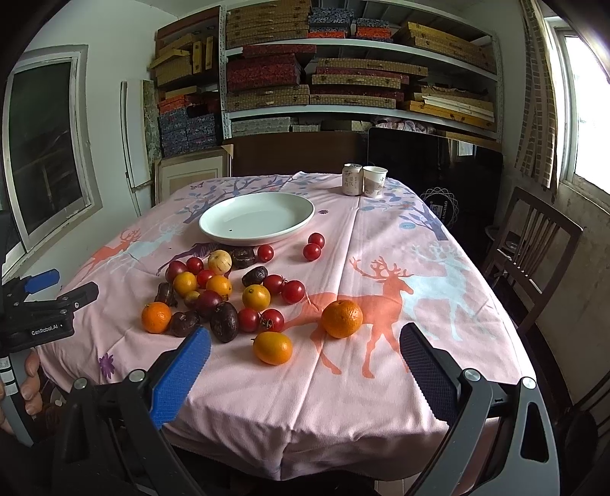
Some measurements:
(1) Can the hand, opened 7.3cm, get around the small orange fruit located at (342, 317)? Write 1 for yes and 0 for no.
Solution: 1
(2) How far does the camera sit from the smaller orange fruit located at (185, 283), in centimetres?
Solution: about 31.4cm
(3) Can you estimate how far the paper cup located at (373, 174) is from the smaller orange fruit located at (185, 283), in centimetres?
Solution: about 55.4cm
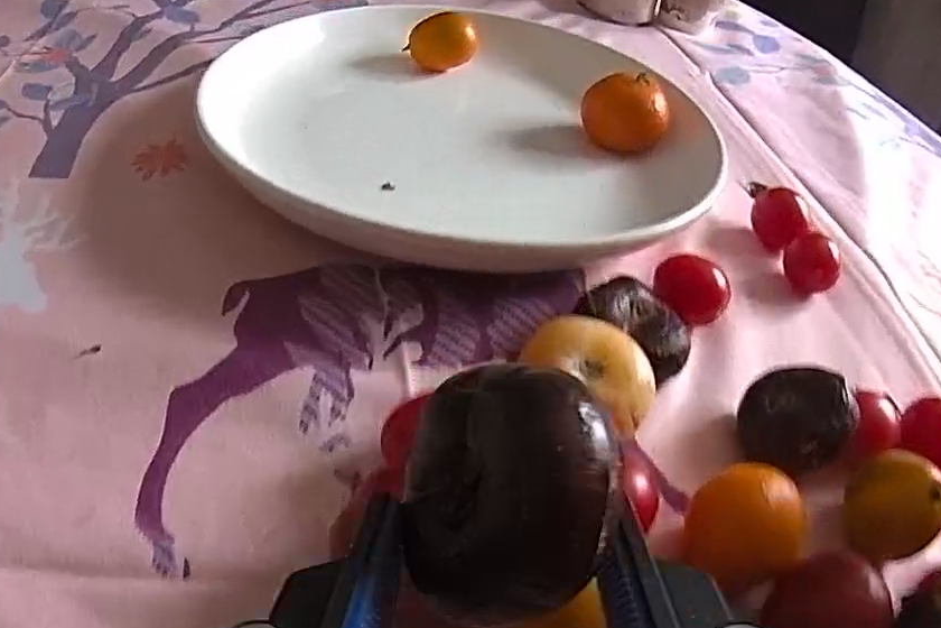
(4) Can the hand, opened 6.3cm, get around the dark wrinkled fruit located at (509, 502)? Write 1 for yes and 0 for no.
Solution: 1
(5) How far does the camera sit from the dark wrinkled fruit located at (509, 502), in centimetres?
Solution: about 10.1cm
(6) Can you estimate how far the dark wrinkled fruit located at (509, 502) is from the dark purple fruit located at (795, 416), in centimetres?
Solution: about 14.9cm
